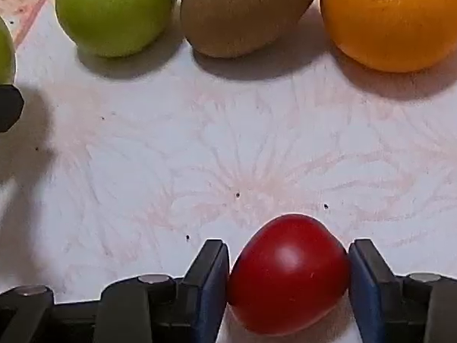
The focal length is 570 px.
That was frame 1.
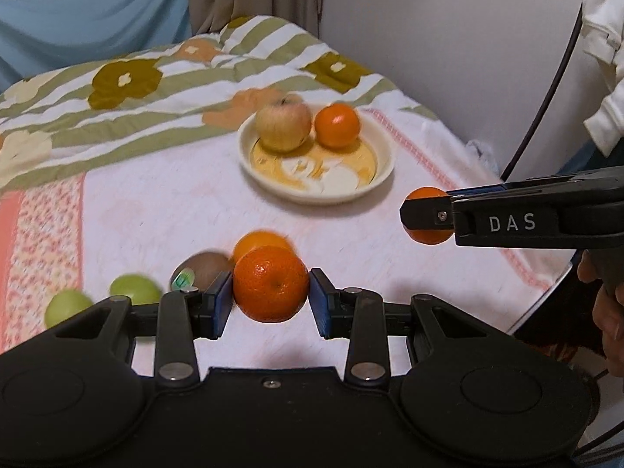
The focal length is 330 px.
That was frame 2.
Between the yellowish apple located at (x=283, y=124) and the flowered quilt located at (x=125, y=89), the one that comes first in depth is the yellowish apple.
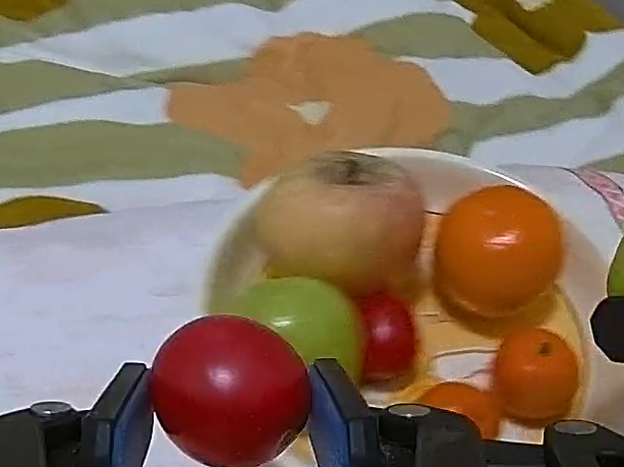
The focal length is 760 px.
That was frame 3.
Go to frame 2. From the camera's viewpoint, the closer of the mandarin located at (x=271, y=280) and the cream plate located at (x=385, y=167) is the mandarin.
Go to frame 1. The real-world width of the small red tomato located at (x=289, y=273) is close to 33 mm.
